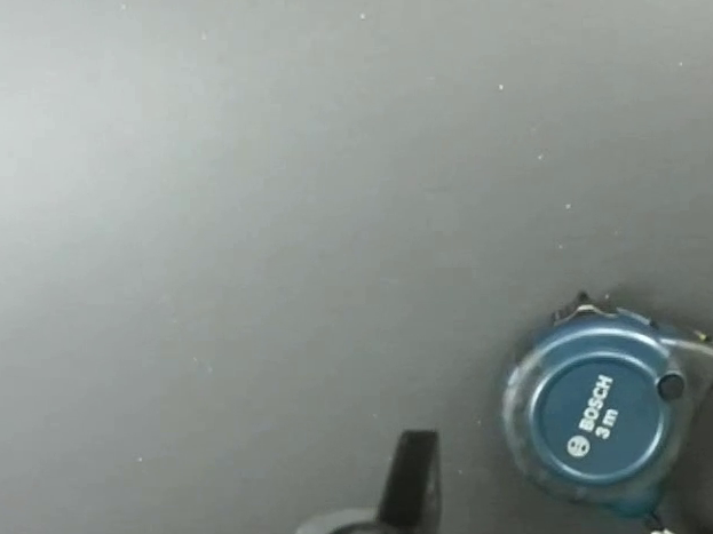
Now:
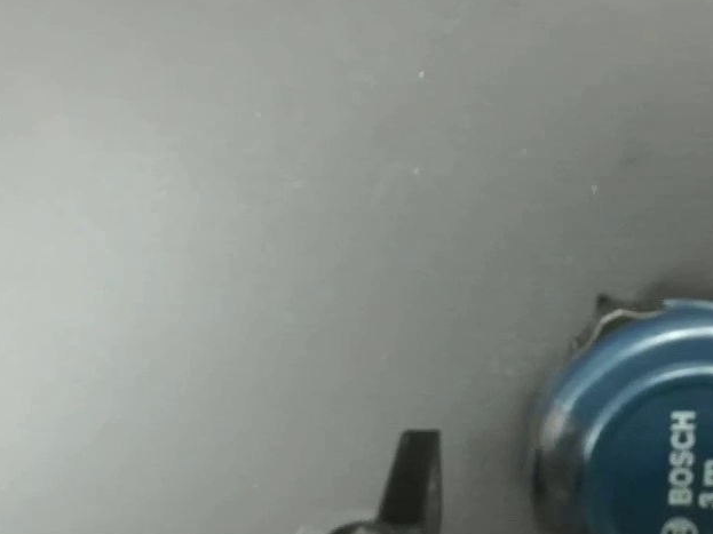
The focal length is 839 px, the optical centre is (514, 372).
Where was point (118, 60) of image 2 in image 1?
[301, 360]
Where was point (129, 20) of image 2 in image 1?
[315, 341]
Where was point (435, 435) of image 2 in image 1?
on the gripper
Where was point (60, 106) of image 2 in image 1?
[256, 374]
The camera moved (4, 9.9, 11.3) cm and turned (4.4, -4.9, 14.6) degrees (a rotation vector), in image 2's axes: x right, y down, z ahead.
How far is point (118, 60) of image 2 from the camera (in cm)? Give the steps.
In image 1: (301, 360)
Lens distortion: small
With the camera's turn undone = (301, 360) rotated by (-4.4, 4.9, -14.6) degrees = (386, 468)
Shift in y = 468 − 60 = 408 px
Pixels from centre = 468 − 372 = 96 px
Depth = (focal length × move down − pixels from centre × move ahead) / shift = (839 × 9.9 − 96 × 11.3) / 408 = (8306.1 − 1084.8) / 408 = 7221.3 / 408 = 17.7 cm
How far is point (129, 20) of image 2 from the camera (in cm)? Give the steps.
In image 1: (315, 341)
Lens distortion: small
With the camera's turn undone = (315, 341) rotated by (-4.4, 4.9, -14.6) degrees = (395, 446)
Shift in y = 446 − 20 = 426 px
Pixels from centre = 446 − 372 = 74 px
Depth = (focal length × move down − pixels from centre × move ahead) / shift = (839 × 9.9 − 74 × 11.3) / 426 = (8306.1 − 836.2) / 426 = 7469.9 / 426 = 17.5 cm
